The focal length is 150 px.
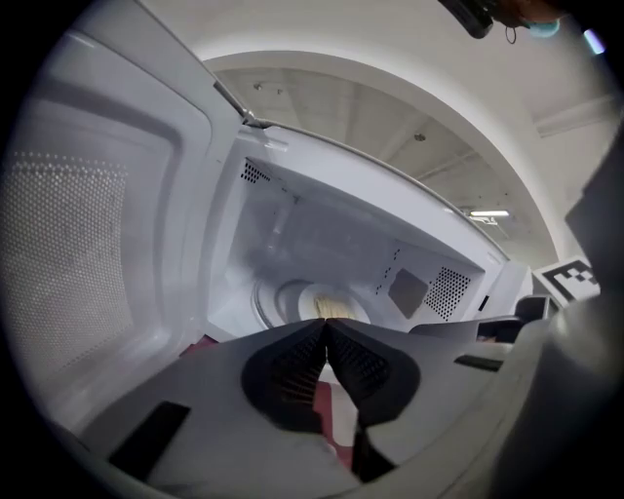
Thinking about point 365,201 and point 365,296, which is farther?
point 365,296

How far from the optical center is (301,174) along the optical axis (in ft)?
0.341

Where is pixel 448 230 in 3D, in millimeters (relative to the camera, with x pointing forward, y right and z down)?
(106, 115, -14)

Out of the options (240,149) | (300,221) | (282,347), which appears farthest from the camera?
(300,221)

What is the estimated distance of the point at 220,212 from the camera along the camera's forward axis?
0.108 meters

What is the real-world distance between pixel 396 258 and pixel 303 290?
234mm

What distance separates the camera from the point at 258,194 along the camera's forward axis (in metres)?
0.162

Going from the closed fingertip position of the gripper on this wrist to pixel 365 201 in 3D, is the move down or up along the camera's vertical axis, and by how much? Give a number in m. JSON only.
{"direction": "up", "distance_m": 0.087}

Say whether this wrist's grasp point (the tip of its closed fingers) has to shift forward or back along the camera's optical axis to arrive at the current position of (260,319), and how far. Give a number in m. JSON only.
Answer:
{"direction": "forward", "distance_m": 0.060}

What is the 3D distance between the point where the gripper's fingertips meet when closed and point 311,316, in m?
0.124

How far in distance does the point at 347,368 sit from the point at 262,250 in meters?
0.269

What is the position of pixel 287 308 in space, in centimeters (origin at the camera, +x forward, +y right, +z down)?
(21.4, -5.0, 9.7)

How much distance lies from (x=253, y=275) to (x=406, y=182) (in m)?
0.262

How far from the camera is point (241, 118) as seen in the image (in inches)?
3.14

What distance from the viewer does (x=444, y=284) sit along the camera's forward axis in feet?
0.572

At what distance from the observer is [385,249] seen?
1.213 feet

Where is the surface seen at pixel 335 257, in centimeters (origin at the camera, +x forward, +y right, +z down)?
(37.9, 4.2, 3.1)

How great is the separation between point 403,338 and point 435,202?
10.8 centimetres

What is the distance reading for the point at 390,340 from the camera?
0.210 ft

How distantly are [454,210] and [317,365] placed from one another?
17.3 centimetres

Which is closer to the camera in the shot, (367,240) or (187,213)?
(187,213)

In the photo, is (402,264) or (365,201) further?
(402,264)

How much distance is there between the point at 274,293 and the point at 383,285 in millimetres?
265

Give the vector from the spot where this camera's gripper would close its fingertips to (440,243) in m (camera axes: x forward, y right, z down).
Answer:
(0.002, 0.102, -0.056)

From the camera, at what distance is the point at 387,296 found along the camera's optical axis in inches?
12.20

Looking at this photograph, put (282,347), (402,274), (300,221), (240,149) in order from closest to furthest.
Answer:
1. (282,347)
2. (240,149)
3. (402,274)
4. (300,221)

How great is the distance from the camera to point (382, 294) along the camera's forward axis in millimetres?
333
